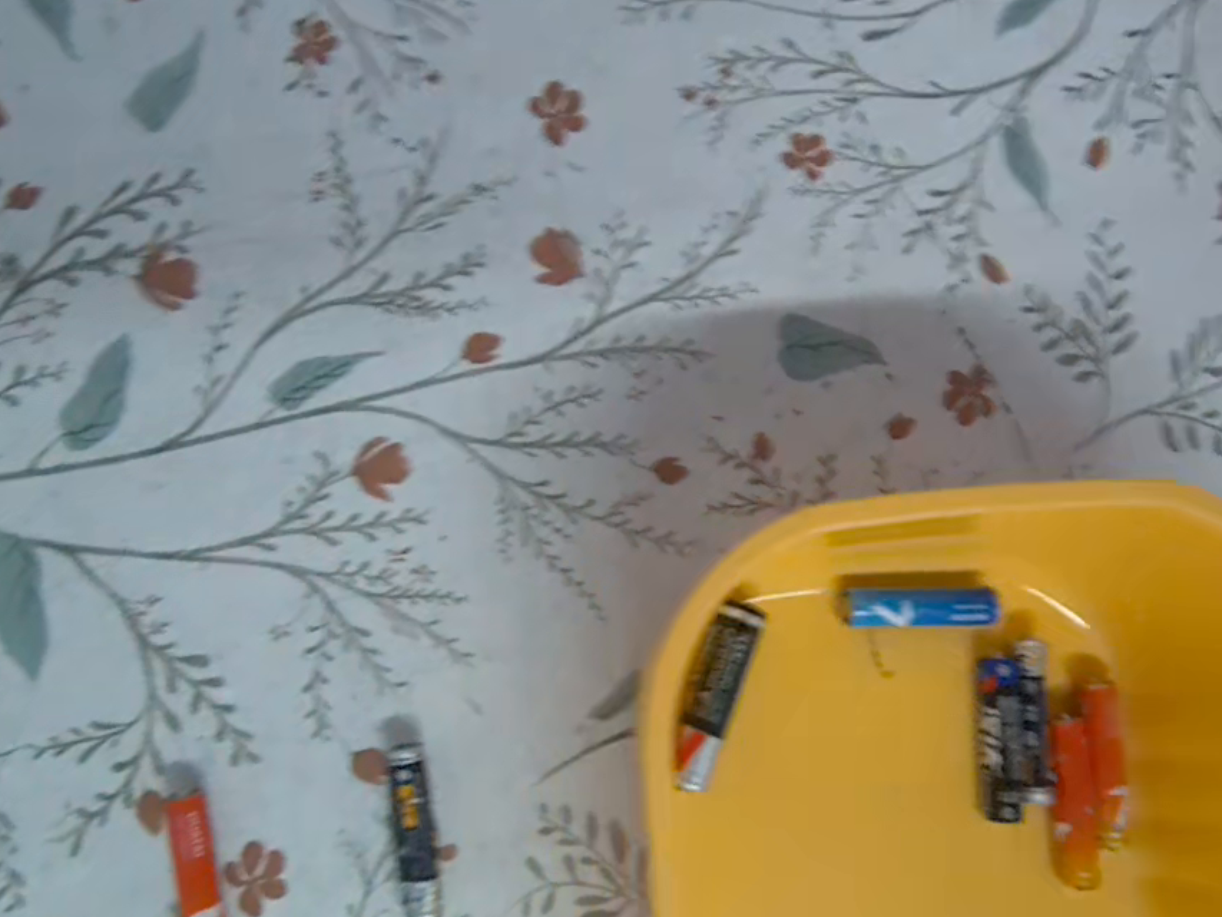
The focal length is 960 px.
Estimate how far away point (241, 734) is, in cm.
25.0
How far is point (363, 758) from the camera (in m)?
0.253
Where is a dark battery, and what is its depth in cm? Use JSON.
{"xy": [411, 808], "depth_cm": 24.5}
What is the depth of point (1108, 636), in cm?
26.9
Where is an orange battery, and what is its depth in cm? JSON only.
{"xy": [172, 820], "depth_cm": 23.9}
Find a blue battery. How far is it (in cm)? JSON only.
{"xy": [870, 605], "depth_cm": 25.8}
